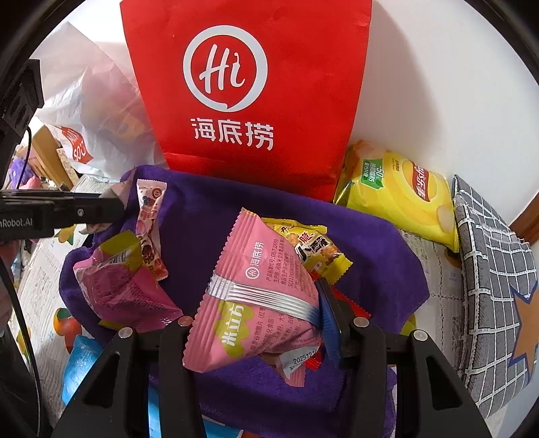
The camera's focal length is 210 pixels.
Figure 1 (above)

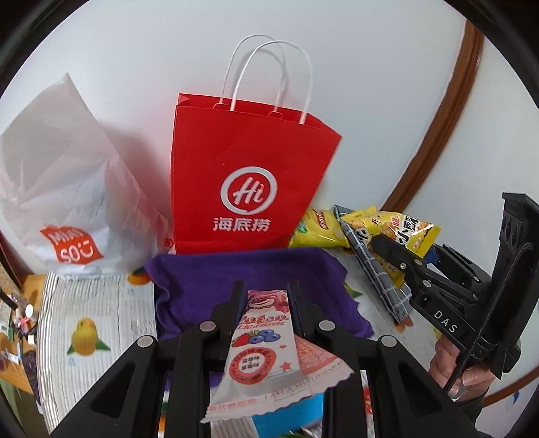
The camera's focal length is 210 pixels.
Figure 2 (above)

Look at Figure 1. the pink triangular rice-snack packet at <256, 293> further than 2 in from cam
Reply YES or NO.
YES
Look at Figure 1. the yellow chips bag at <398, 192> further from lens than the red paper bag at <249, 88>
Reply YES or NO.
YES
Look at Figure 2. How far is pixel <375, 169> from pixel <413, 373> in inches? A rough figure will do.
I get 23 in.
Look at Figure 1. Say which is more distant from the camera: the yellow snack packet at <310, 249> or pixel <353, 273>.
Pixel <353, 273> sits farther back.
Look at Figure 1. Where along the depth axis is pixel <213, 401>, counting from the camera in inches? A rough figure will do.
Somewhere near 5 in.
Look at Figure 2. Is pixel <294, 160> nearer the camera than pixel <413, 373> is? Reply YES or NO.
NO
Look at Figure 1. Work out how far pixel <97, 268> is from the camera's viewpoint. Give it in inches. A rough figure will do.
The depth is 5 in.
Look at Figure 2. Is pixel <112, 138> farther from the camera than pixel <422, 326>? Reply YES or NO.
NO
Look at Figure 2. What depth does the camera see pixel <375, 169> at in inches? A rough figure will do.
It's roughly 20 in from the lens.
